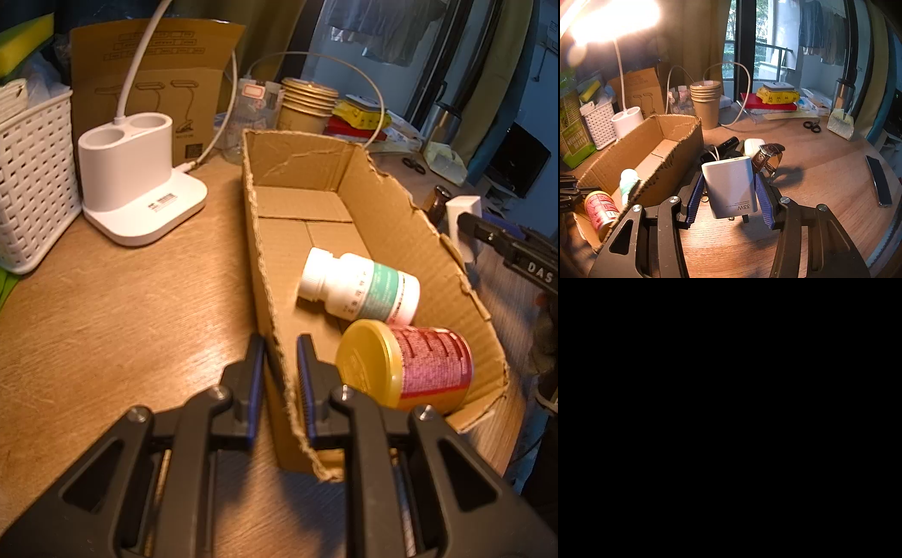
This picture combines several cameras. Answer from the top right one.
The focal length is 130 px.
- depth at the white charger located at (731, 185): 11 centimeters.
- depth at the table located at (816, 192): 18 centimeters.
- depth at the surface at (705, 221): 15 centimeters.
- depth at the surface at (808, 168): 22 centimeters.
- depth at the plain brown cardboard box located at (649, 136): 25 centimeters.
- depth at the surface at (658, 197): 14 centimeters.
